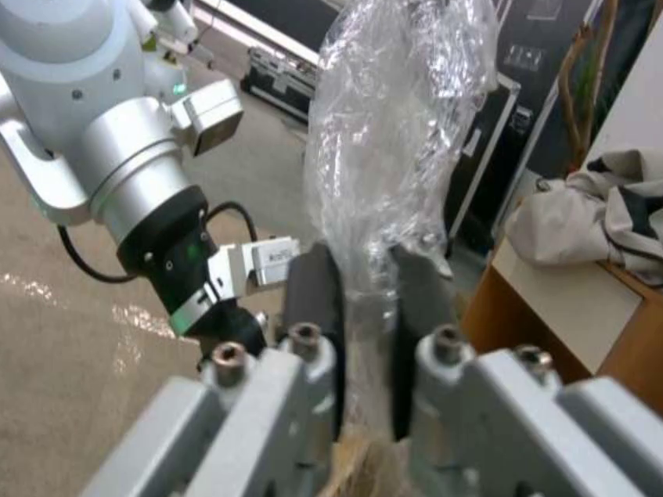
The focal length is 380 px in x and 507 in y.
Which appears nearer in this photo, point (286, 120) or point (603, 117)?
point (603, 117)

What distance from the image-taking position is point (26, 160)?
0.232 m

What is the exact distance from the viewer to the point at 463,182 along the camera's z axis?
2.027 metres

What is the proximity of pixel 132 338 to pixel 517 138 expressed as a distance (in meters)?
2.211

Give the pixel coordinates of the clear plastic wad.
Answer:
(394, 127)

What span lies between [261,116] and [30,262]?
2.118 m

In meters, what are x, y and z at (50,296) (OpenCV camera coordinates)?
(-0.533, 0.068, 0.707)

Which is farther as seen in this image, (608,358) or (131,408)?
(608,358)

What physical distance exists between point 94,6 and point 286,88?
3039 millimetres

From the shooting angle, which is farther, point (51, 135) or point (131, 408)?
point (131, 408)

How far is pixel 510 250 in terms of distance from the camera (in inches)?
40.99

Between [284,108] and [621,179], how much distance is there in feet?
8.603

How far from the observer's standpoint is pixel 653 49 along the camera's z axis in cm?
137.5

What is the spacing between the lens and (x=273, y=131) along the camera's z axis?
8.308 feet

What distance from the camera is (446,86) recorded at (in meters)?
0.116

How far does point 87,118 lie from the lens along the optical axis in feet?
0.790

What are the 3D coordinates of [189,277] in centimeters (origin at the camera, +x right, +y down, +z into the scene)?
(-9.7, 1.5, 25.9)

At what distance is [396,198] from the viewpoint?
0.377 feet
